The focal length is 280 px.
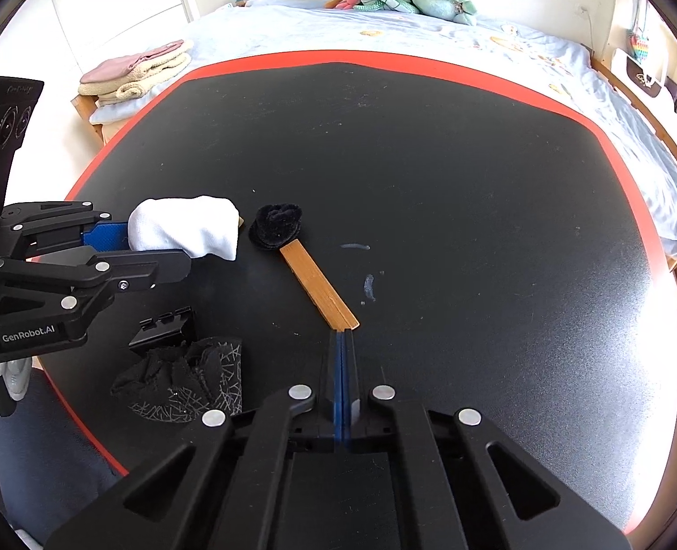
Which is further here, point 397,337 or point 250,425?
point 397,337

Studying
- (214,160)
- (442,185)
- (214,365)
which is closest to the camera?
(214,365)

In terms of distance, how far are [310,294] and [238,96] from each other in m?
0.273

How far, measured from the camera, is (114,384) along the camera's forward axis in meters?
0.086

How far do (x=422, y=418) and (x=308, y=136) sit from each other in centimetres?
21.1

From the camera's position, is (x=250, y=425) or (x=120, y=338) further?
(x=120, y=338)

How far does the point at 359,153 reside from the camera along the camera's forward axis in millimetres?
189

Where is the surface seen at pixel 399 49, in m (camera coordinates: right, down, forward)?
(0.138, -0.501, 0.451)

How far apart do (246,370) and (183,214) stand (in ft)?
0.264

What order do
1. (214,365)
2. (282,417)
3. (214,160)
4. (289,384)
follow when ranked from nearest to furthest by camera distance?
(282,417) → (214,365) → (289,384) → (214,160)

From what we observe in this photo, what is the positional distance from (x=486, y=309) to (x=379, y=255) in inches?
2.59

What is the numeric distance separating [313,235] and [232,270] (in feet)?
0.172

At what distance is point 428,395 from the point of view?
4.50 inches

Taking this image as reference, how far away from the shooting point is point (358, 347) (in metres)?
0.128

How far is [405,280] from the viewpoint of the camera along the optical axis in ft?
0.464

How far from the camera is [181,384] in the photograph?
0.093m

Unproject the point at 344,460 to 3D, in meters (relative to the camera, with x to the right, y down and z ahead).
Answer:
(0.003, 0.084, 0.104)

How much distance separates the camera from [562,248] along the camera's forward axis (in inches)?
5.53

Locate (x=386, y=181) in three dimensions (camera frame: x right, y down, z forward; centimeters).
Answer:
(3.2, -6.2, 17.4)

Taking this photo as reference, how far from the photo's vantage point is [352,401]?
0.077 metres

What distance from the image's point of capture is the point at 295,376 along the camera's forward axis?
12.4 cm

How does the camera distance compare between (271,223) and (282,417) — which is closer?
(282,417)

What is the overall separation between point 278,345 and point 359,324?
41 millimetres
